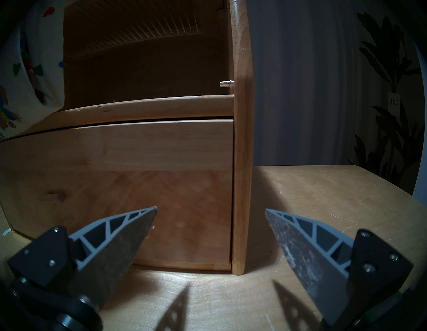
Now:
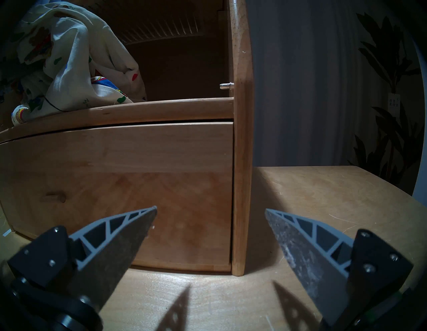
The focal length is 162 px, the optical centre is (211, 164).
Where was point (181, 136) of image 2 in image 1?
[180, 134]
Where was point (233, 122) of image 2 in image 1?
[233, 120]
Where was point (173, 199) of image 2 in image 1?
[173, 197]
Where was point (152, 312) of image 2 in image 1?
[151, 311]
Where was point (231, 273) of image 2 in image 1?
[231, 272]
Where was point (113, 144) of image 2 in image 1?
[112, 142]
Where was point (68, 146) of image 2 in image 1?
[67, 144]
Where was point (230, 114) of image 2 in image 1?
[230, 111]
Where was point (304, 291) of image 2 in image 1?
[304, 291]
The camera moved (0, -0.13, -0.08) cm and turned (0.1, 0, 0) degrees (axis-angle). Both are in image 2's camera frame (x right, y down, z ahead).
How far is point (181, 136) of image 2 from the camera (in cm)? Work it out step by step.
Same point in image 1: (180, 134)
Lens distortion: small
Corrected for the turn = (180, 134) rotated by (-0.1, 0, 0) degrees = (180, 134)
Disparity in y = 134 − 136 = -2 px, too small to triangulate
Estimated depth ≈ 11.9 cm
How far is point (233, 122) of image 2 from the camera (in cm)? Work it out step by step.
Same point in image 1: (233, 120)
Lens distortion: small
Corrected for the turn = (233, 120) rotated by (-0.1, 0, 0) degrees = (233, 120)
Disparity in y = 120 − 122 = -2 px, too small to triangulate
Estimated depth ≈ 11.7 cm
